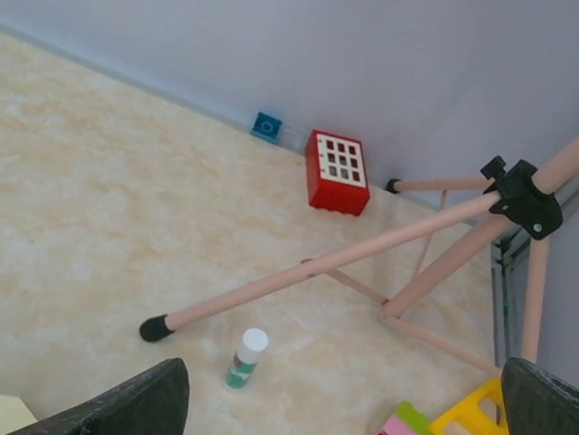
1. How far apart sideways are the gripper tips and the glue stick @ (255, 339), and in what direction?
My estimate is 73 mm left.
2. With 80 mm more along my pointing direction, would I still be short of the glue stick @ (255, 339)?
yes
